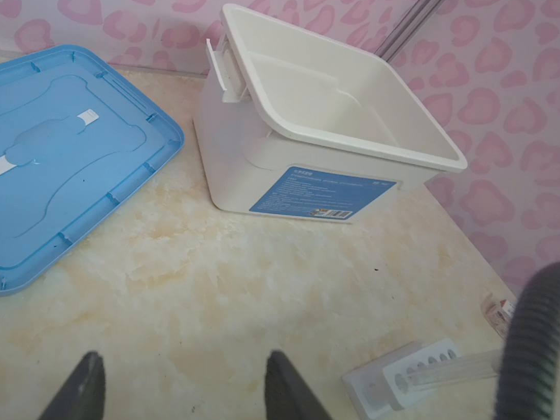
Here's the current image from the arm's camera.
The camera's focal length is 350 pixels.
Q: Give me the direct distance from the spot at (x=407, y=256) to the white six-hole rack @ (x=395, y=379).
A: The distance is about 27.4 cm.
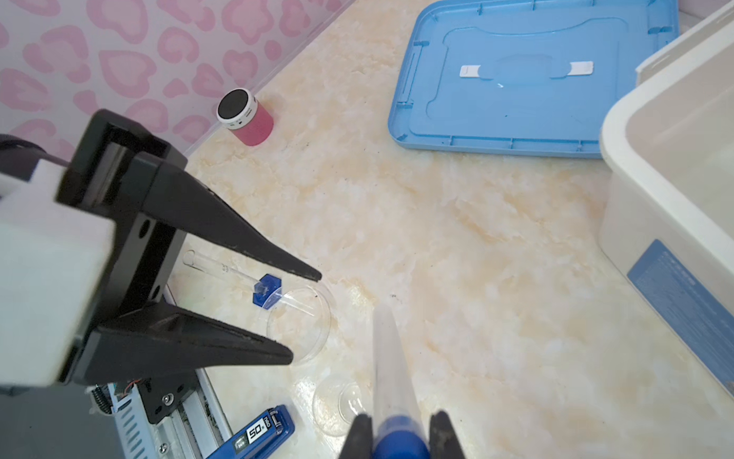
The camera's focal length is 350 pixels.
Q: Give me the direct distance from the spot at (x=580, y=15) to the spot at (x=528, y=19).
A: The distance is about 6.5 cm.
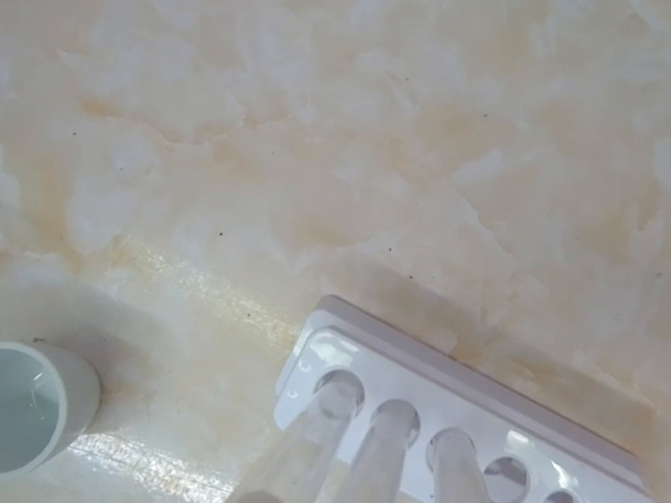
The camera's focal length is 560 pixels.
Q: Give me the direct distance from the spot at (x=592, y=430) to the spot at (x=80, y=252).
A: The distance is about 23.0 cm.
